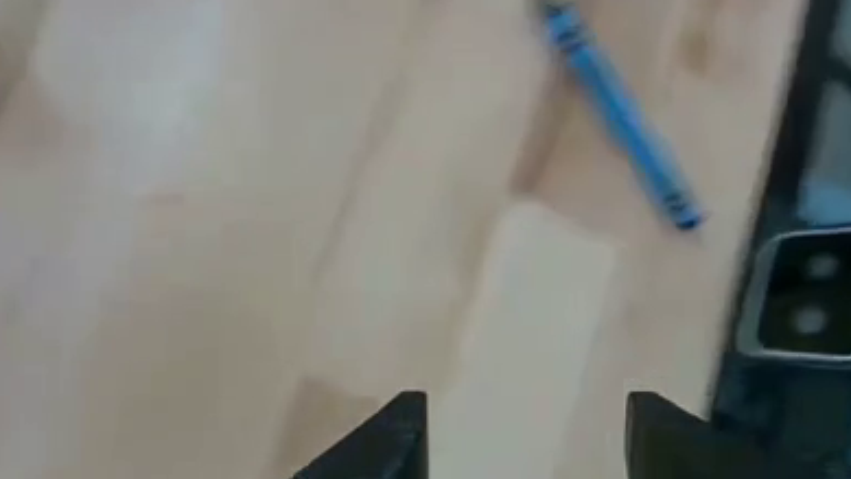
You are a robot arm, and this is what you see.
Operator: What's the left-right, up-down, front-back correction to get the jaws on the blue crayon, in inches? No need to be exact.
Robot: right 2; up 1; forward 5
